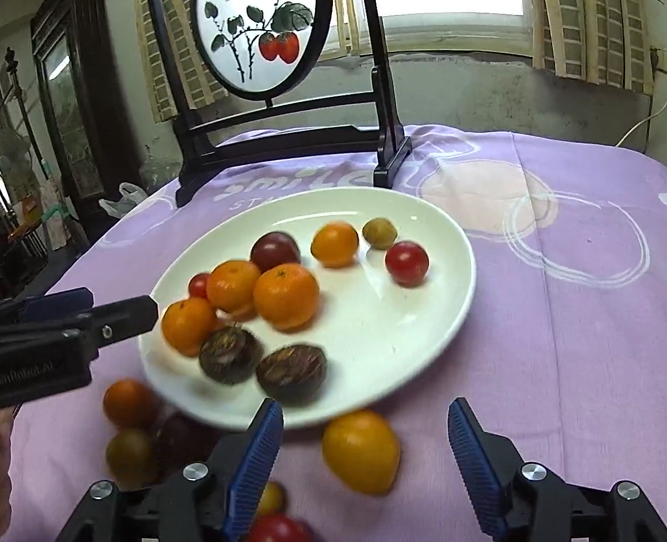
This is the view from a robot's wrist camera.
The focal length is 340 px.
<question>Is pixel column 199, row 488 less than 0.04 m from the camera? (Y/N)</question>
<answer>N</answer>
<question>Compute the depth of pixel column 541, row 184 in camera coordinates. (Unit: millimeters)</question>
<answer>325 mm</answer>
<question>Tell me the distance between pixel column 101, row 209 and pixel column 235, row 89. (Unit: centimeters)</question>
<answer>137.6 cm</answer>
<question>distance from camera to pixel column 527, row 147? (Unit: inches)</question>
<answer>15.9 in</answer>
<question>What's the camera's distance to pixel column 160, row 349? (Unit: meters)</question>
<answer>0.227 m</answer>
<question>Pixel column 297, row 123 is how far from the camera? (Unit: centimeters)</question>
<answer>112.9 cm</answer>
